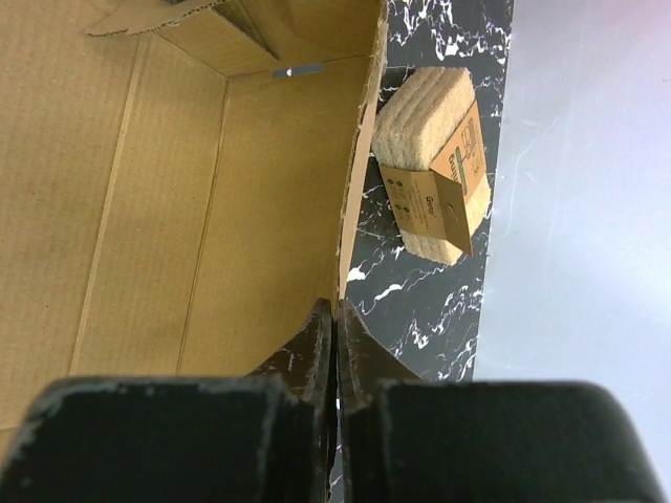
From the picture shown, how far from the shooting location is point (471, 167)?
373 millimetres

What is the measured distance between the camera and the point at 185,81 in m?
0.19

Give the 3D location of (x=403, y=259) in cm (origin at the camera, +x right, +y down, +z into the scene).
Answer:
(6.4, 0.3, 41.5)

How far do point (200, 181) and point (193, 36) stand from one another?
6.6 centimetres

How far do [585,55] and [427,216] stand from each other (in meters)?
0.34

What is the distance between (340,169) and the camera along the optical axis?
0.593 feet

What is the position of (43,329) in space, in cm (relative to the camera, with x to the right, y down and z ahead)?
(-12.1, 3.0, 16.6)

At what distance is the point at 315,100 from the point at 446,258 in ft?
0.77

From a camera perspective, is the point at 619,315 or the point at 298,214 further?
the point at 619,315

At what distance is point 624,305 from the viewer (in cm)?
54.0

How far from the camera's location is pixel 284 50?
0.600 ft

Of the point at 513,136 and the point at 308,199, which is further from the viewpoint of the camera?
the point at 513,136

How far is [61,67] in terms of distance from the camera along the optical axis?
0.517 ft

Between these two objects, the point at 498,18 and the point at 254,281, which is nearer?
the point at 254,281

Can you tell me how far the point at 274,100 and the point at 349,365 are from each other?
154 millimetres

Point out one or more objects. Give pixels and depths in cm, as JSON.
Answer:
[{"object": "smaller chunky cardboard box", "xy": [435, 173], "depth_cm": 30.8}, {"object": "cardboard wall", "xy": [362, 157], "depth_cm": 14.6}]

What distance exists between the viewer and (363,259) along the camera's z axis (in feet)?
1.17

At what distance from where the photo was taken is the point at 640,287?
1.719ft
